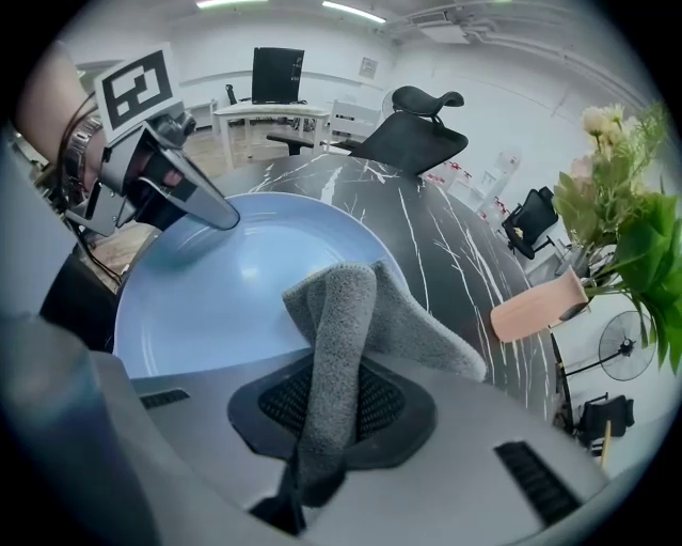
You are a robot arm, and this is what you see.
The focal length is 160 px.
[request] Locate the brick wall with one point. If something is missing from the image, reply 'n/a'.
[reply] n/a
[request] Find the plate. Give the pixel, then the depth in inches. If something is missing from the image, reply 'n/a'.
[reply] column 202, row 294, 4.7 in
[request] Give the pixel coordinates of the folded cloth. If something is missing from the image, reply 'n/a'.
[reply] column 342, row 318
